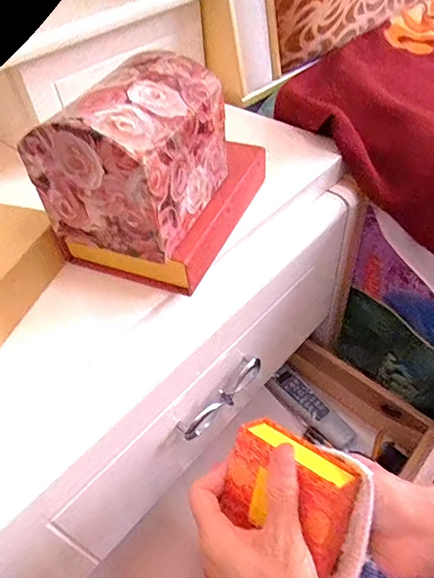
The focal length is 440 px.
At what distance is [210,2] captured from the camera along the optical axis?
52.4 centimetres

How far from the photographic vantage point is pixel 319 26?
0.579 metres

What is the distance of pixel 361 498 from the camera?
0.884 ft

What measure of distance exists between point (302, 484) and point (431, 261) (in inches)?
12.15

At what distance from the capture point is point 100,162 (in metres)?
0.262

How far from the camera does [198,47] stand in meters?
0.547

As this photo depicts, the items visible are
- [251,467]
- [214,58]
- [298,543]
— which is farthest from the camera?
[214,58]

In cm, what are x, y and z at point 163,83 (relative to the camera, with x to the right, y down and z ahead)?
(-3.6, -14.0, 29.6)

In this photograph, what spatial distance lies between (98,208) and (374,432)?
0.547 m

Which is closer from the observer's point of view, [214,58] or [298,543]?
[298,543]

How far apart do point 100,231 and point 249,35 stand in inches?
16.03

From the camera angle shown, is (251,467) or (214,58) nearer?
(251,467)

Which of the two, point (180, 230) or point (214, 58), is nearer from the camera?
point (180, 230)

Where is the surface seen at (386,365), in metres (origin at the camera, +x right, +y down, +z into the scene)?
(0.246, 0.111, 0.633)

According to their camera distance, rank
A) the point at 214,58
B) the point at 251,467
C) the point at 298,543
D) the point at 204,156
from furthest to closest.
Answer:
the point at 214,58, the point at 204,156, the point at 251,467, the point at 298,543

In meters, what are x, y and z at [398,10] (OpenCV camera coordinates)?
(0.287, -0.440, 0.687)

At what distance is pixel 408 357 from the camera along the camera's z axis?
1.958 ft

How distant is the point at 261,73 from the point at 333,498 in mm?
544

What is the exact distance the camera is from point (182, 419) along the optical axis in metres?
0.405

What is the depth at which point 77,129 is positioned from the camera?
0.828ft

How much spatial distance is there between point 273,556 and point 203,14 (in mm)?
574

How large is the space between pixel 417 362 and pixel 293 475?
395 millimetres

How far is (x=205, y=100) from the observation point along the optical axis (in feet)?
1.015
